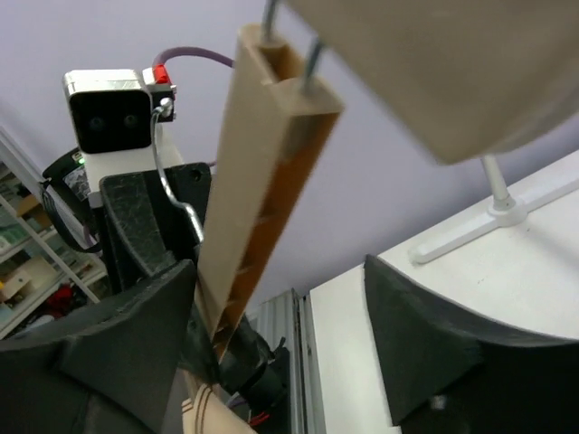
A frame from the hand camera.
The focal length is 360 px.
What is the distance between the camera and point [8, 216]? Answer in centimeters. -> ~227.8 cm.
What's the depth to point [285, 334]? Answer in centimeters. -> ~69.2 cm.
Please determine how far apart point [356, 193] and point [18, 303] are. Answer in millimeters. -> ~2376 mm.
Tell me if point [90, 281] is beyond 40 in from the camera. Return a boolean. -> True
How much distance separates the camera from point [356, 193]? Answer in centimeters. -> ~74.6 cm.
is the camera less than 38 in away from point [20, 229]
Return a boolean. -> False
